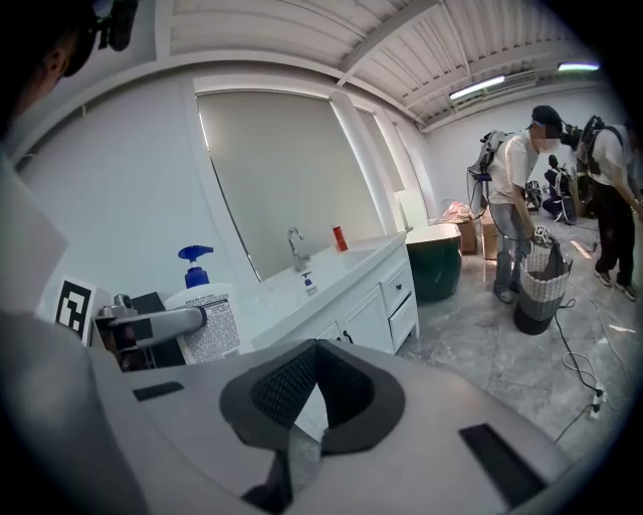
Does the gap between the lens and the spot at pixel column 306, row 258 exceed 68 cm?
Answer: Yes.
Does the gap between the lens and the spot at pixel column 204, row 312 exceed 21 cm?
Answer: No.
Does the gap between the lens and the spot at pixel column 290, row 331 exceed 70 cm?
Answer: No.
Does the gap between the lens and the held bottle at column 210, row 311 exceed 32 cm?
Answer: No.
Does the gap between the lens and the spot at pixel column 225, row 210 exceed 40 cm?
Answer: Yes.
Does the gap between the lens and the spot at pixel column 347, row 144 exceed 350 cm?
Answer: No.
